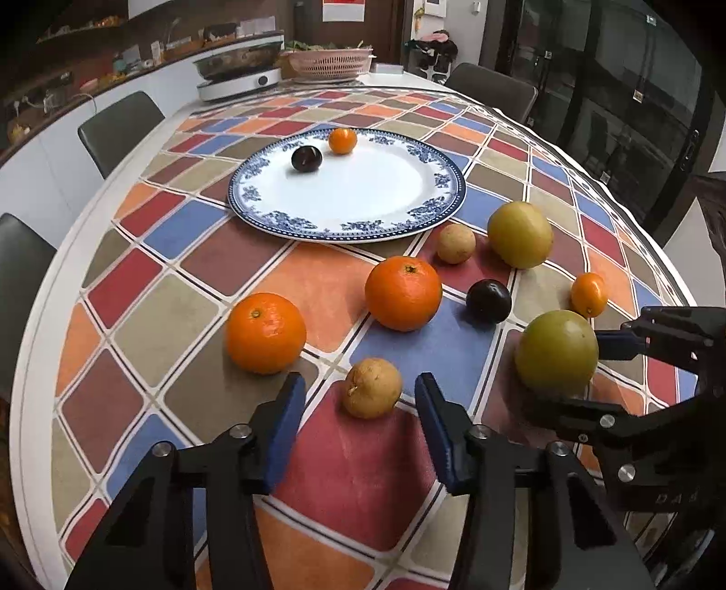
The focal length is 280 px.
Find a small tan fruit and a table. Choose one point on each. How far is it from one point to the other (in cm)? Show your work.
Small tan fruit: pixel (372, 388), depth ≈ 11.1 cm
Table: pixel (318, 282), depth ≈ 17.0 cm
Gap across the image ≈ 5.8 cm
Depth gap = 17.0 − 11.1 = 5.9 cm
Total distance = √(gap across the image² + depth gap²) = √(5.8² + 5.9²) = 8.3 cm
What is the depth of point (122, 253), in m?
0.187
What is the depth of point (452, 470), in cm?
6.5
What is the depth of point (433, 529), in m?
0.093
